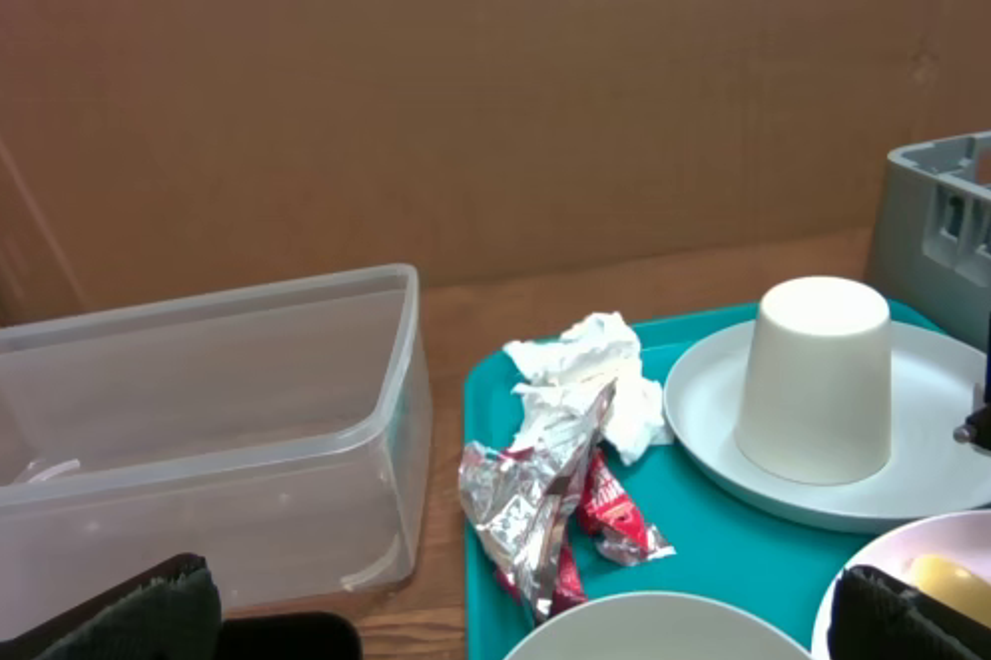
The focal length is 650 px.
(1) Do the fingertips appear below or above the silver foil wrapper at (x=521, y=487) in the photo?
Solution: below
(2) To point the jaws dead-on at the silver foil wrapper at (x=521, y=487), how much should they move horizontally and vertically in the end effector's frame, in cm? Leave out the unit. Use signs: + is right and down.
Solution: [-0.2, +10.7]
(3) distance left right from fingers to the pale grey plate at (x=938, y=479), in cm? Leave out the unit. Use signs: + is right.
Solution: +20.2
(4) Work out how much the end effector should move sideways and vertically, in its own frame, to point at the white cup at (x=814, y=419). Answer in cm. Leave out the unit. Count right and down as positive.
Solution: [+13.7, +8.7]
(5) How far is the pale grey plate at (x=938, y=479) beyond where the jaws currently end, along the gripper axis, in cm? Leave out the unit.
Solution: 18.7
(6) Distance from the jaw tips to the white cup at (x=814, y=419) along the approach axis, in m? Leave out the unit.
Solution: 0.192
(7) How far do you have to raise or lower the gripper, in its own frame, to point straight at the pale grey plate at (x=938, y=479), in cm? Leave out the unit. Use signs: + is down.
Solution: +11.8
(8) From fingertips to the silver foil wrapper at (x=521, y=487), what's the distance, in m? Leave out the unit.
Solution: 0.197
